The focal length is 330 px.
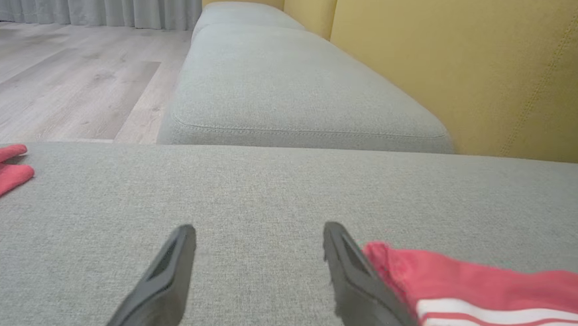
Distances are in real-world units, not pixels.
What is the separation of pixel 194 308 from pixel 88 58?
8.104 ft

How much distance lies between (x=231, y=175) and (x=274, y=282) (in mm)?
144

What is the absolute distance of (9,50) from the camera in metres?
2.13

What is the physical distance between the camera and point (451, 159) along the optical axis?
0.44 metres

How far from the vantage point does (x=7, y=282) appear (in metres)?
0.18

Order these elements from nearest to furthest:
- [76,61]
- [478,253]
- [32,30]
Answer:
[478,253], [76,61], [32,30]

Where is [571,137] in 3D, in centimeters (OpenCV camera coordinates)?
(49.7, -4.3, 61.0)

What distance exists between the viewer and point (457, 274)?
21.1cm

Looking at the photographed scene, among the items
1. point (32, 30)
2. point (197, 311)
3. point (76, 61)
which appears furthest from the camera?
point (32, 30)

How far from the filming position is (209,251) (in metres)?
0.22

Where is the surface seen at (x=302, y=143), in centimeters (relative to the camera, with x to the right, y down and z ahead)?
(2.2, -3.3, 57.3)

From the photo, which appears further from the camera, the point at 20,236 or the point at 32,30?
the point at 32,30

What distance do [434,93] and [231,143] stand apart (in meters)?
0.51

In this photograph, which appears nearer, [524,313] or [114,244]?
[524,313]

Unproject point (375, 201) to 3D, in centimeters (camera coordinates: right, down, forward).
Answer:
(7.9, 3.6, 30.5)

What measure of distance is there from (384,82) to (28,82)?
177.7 centimetres

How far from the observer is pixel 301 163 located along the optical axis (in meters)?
0.37

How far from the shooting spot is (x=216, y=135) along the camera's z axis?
541mm

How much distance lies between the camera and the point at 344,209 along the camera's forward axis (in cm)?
28.8

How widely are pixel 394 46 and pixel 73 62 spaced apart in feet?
6.47

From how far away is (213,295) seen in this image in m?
0.19

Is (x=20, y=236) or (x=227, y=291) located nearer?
(x=227, y=291)

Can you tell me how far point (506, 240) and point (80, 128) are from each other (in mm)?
1383
